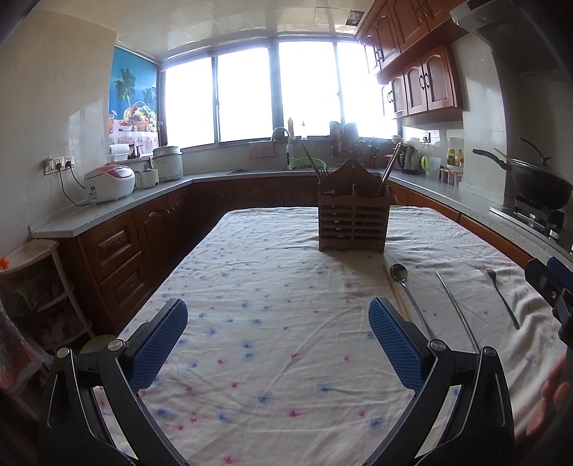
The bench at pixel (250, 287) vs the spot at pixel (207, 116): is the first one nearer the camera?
yes

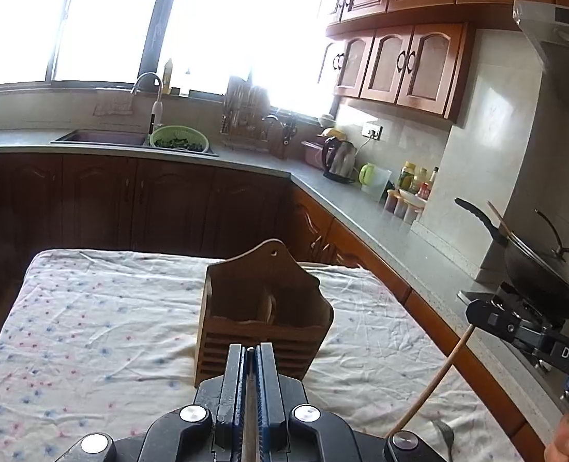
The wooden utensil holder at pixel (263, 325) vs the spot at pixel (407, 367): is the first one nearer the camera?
yes

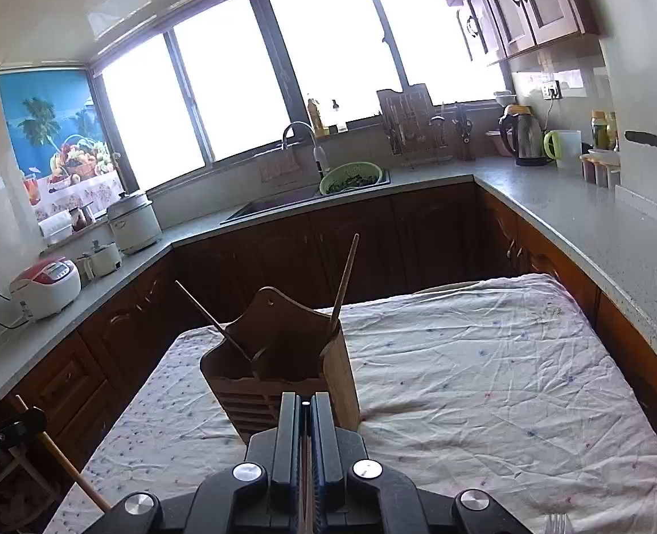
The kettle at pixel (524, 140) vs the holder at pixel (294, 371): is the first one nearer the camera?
no

